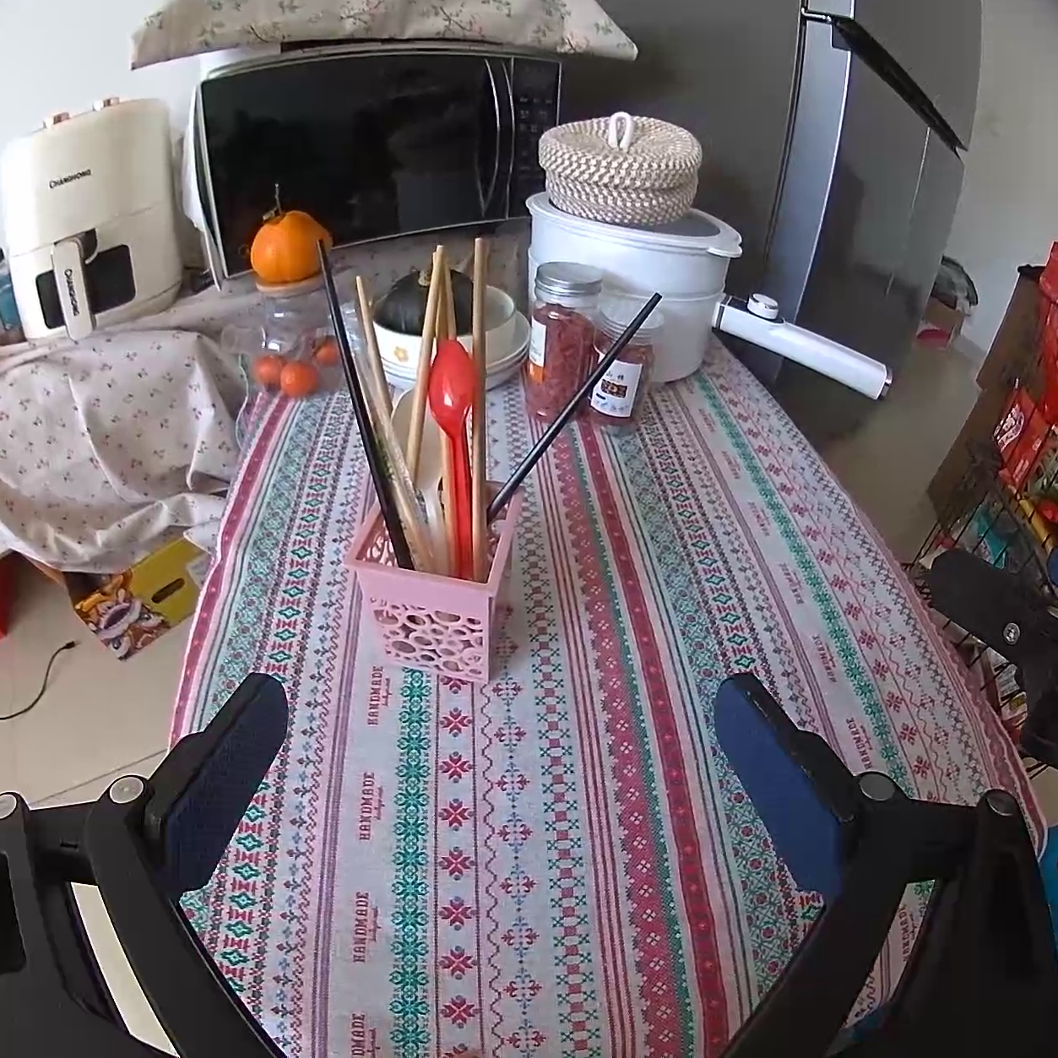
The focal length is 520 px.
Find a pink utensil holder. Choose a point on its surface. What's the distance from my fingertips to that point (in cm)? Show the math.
Where the fingertips would meet: pixel (503, 664), depth ≈ 13.1 cm
Pink utensil holder: pixel (442, 625), depth ≈ 27.2 cm
Ahead = object depth − fingertip depth = 27.2 − 13.1 = 14.1 cm
Right of the fingertips ≈ -3.3 cm
Down from the fingertips ≈ 1.6 cm
Total distance = √(ahead² + right² + down²) = √(14.1² + (-3.3)² + 1.6²) = 14.6 cm
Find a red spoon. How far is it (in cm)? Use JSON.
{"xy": [451, 373], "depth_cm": 24.5}
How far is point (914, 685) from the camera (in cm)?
29.0
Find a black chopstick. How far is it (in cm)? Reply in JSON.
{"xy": [559, 423], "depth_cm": 26.2}
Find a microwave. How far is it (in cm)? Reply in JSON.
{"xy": [404, 137], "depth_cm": 47.3}
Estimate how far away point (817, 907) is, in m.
0.20
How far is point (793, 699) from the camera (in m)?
0.30
